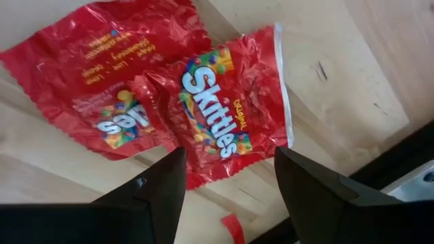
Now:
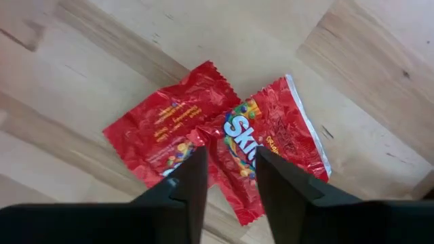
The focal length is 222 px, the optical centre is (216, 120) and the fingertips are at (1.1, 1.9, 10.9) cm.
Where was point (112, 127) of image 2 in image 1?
[12, 52]
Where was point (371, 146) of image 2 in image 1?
[362, 93]
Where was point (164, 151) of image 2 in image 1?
[98, 98]
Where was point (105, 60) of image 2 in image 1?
out of view
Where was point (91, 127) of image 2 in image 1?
out of view
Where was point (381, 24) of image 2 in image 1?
out of view
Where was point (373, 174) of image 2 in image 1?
[353, 125]
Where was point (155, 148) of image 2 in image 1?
[85, 92]
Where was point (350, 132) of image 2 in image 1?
[346, 74]
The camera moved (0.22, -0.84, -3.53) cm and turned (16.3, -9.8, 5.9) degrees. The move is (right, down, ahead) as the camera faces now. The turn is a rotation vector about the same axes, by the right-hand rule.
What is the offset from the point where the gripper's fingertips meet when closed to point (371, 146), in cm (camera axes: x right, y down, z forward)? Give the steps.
In image 1: (362, 93)
Lens distortion: small
Corrected for the turn = (362, 93) rotated by (-16.3, 9.8, -5.9) degrees = (422, 138)
Parallax in x = 422 − 371 = 51 px
Pixels from centre = 422 − 216 = 206 px
Depth = (focal length × move right − pixels from centre × move ahead) / parallax = (222 × 0.22 − 206 × (-3.53)) / 51 = (48.84 − (-727.18)) / 51 = 776.02 / 51 = 15.2 cm
Right of the camera ≈ 10.8 cm
Down from the camera ≈ 1.8 cm
Offset = (right, down, depth) − fingertips = (10.8, 1.8, 15.2) − (1.1, 1.9, 10.9) = (9.7, -0.1, 4.3) cm
If I closed now, would that point be between the fingertips? no
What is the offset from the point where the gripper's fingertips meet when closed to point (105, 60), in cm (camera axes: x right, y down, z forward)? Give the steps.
In image 1: out of view, so can't triangulate
Depth ≈ 13.2 cm
Right of the camera = (x − centre x) × depth / focal length = (105 − 216) × 13.2 / 222 = -6.6 cm
Down from the camera = (y − centre y) × depth / focal length = (60 − 120) × 13.2 / 222 = -3.6 cm
Offset = (right, down, depth) − fingertips = (-6.6, -3.6, 13.2) − (1.1, 1.9, 10.9) = (-7.7, -5.5, 2.3) cm
If I closed now, would that point be between the fingertips? no
